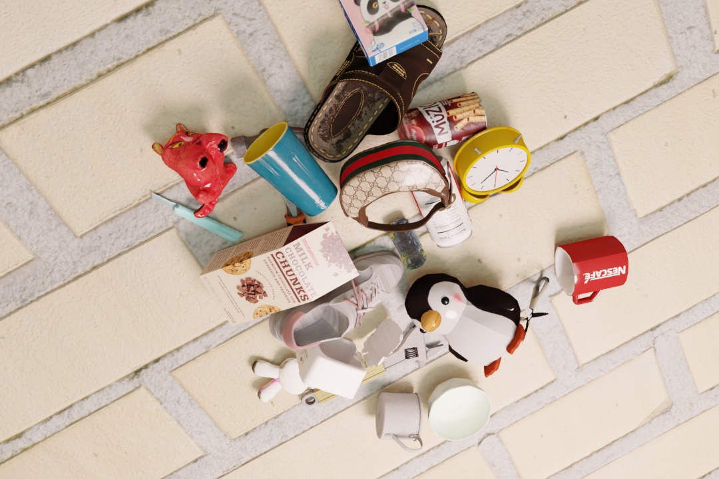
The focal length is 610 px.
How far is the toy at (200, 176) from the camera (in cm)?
86.5
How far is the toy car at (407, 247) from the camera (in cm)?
98.3
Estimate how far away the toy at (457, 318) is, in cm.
101.0
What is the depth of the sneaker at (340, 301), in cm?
94.0
